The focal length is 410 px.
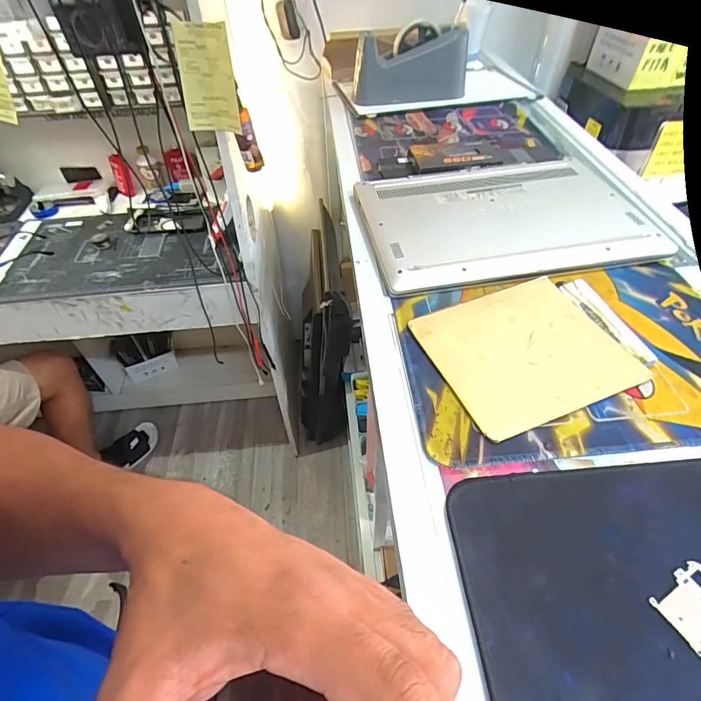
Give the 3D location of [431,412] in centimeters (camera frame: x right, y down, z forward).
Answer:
(6.4, 4.9, 32.6)

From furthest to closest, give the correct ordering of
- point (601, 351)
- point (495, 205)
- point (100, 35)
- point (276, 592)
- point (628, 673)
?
point (100, 35), point (495, 205), point (601, 351), point (628, 673), point (276, 592)

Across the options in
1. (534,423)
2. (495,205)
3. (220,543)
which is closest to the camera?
(220,543)

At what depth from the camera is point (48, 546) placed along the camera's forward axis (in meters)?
0.234

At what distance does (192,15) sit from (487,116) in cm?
52.1

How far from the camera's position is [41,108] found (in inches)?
38.19

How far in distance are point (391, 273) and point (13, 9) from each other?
894mm

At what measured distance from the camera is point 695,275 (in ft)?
1.447

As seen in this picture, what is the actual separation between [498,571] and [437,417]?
4.35 inches

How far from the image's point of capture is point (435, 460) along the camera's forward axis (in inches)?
11.84

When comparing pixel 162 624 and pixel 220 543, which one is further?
pixel 220 543

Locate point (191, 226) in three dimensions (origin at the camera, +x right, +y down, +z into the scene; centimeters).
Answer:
(-38.5, -30.1, 100.4)

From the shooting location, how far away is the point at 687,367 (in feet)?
1.145

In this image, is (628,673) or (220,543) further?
(628,673)

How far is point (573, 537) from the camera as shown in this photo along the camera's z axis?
0.262 m

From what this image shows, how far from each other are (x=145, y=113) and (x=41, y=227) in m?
0.396

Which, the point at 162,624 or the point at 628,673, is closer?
the point at 162,624

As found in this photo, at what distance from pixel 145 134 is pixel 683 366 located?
125.5 centimetres

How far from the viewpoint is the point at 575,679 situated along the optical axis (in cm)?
21.7

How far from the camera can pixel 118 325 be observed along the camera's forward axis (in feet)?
3.060

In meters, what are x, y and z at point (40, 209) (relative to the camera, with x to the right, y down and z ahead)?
(-0.848, -0.386, 1.133)

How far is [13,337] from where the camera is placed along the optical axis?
0.938 meters

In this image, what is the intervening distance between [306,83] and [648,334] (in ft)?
3.507
